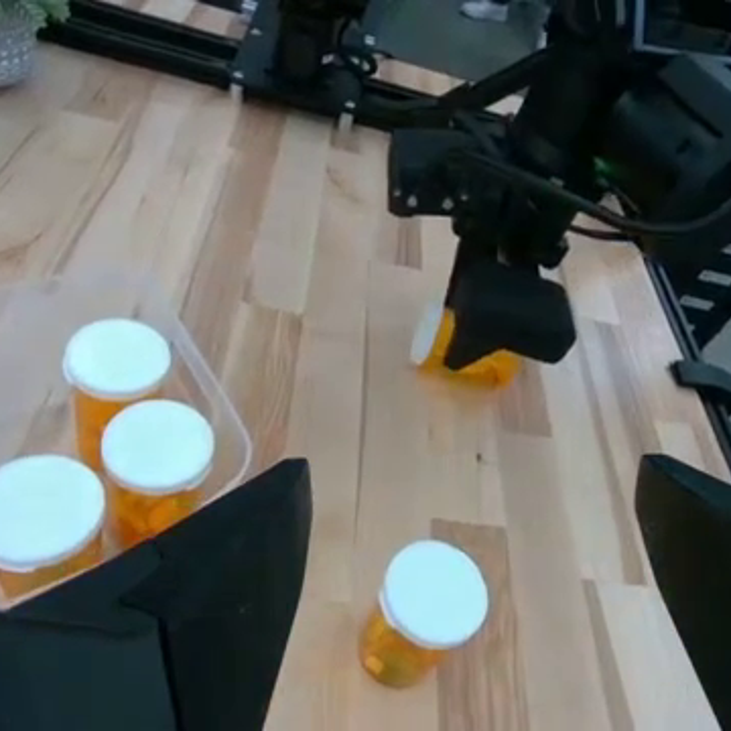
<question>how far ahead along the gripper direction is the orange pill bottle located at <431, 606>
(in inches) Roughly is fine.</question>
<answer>5 inches.</answer>
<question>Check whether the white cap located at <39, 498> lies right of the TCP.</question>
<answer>No.</answer>
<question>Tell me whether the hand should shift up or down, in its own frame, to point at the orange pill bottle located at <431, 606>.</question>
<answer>Down.</answer>
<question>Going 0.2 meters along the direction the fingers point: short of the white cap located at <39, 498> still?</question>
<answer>No.</answer>
